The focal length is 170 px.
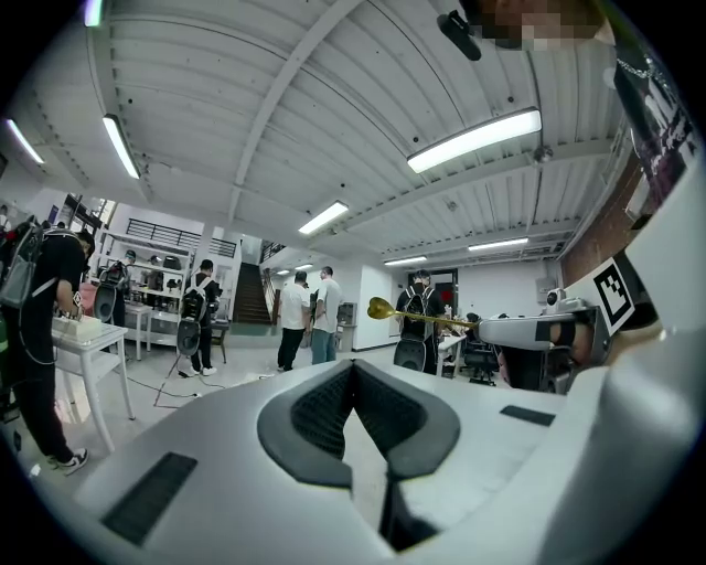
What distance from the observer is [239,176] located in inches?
67.84

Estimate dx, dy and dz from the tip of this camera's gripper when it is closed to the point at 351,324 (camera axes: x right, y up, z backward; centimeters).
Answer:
(2.9, -112.3, -415.8)

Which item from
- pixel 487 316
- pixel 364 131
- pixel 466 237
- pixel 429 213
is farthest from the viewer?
pixel 487 316

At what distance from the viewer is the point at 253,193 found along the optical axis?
2154 millimetres

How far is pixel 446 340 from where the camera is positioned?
2373 millimetres

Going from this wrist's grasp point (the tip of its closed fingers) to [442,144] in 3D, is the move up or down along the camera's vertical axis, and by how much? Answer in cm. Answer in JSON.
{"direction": "up", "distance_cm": 118.2}

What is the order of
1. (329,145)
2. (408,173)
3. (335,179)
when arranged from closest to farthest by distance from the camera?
(329,145), (408,173), (335,179)

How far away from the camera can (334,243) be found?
449.9 cm

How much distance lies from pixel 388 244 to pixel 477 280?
9.937ft

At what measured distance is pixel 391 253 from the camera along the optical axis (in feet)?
15.718

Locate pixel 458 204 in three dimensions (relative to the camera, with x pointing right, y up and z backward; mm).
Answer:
(1770, 1238, -2293)

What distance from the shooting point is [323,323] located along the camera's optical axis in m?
2.253

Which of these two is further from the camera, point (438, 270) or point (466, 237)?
point (438, 270)

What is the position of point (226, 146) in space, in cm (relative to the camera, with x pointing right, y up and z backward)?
(-152.0, 165.9, -142.2)

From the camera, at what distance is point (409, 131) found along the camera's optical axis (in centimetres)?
128.5

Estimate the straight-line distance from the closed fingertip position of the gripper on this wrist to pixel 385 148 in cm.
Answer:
211.7

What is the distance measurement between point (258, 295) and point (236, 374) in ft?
13.680

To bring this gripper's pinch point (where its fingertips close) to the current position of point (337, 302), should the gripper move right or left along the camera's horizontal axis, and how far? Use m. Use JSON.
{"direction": "left", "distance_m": 0.194}

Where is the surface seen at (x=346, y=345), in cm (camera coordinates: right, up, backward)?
(-7.8, -172.0, -416.2)

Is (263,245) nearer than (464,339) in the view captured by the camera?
No

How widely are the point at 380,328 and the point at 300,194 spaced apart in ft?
13.442

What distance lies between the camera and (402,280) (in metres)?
5.830

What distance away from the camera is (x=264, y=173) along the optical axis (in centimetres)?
198.5

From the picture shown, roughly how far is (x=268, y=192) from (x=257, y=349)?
332.1 centimetres

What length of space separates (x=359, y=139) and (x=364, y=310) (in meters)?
3.844

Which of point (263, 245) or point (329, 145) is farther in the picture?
point (263, 245)

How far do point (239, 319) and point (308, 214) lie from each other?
447.8 centimetres
